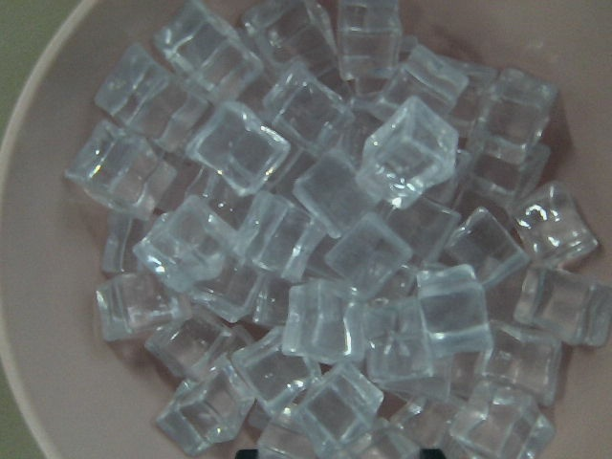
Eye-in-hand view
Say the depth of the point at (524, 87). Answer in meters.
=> 0.155 meters
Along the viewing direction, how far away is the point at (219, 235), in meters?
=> 0.149 meters
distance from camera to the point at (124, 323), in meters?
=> 0.148 meters
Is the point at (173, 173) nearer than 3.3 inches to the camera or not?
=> no
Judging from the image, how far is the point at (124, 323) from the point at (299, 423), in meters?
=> 0.069 meters
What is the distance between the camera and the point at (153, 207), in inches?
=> 5.9 inches
